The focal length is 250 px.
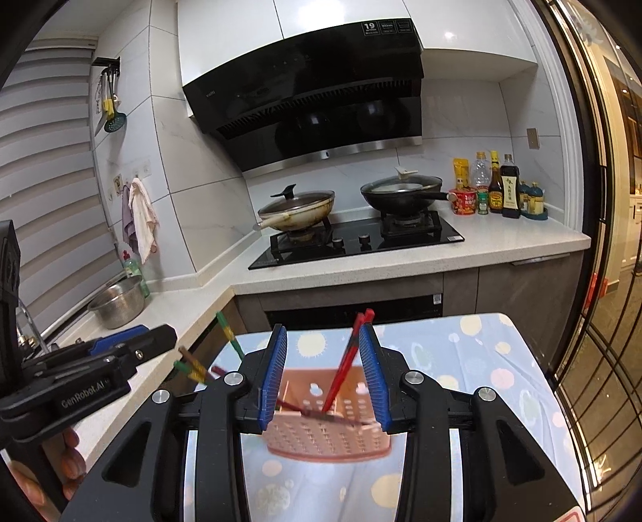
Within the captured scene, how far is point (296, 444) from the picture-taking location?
263 mm

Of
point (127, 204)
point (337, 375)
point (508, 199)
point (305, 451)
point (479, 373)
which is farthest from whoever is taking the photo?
point (508, 199)

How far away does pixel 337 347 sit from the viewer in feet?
1.592

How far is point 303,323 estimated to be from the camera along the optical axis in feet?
2.724

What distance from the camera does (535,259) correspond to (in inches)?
22.40

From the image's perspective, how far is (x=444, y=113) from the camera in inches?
36.08

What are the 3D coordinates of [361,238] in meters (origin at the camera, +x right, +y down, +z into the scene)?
(0.128, -0.105, 0.816)

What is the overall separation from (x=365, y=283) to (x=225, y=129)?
0.854m

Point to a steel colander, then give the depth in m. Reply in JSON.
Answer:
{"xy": [118, 300], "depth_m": 0.646}

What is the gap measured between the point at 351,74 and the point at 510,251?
77.0 cm

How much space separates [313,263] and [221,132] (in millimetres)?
711

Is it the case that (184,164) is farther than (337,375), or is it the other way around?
(184,164)

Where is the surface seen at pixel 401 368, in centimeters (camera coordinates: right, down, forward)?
(3.0, 3.8, 8.7)

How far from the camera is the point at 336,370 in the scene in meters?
0.269

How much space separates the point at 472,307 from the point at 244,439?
73.1 cm

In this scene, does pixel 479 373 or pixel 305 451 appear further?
pixel 479 373

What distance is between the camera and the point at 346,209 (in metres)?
1.213

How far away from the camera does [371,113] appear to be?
0.873 metres
